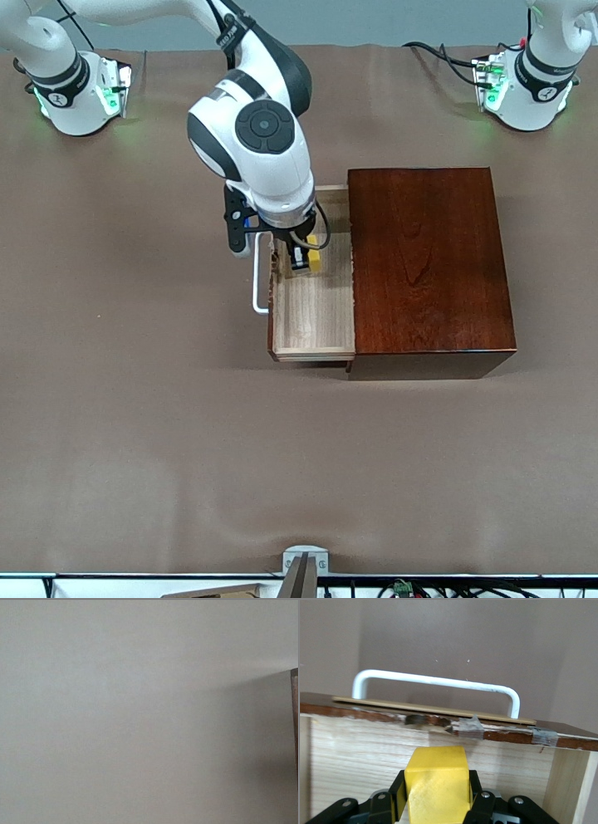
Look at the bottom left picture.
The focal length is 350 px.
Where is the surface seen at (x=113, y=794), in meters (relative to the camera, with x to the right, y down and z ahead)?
(-0.065, 0.157, 0.659)

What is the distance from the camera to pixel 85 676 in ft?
2.138

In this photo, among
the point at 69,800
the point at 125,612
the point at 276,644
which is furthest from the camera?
the point at 69,800

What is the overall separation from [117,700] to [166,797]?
201mm

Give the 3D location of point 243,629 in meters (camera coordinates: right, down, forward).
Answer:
(0.166, -0.144, 0.600)

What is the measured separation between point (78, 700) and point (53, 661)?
3.19 inches

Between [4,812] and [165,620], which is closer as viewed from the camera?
[165,620]

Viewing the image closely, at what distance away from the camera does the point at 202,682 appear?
61.8cm

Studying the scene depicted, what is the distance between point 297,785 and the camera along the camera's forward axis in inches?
23.62

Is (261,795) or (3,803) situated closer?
(261,795)

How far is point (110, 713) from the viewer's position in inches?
25.57

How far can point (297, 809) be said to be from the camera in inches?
23.74

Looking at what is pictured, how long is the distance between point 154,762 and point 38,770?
0.222 metres

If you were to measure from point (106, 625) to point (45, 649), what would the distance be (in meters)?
0.120

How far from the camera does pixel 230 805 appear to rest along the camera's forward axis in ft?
2.045

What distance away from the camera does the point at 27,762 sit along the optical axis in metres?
0.681

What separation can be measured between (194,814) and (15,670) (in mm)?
424

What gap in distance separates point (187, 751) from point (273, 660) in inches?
8.81

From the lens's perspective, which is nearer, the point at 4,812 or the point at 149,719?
the point at 149,719

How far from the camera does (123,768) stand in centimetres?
65.2

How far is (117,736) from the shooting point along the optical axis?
650 millimetres

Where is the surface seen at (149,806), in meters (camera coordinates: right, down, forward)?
(0.001, 0.179, 0.649)

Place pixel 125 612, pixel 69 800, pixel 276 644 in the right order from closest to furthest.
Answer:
1. pixel 276 644
2. pixel 125 612
3. pixel 69 800
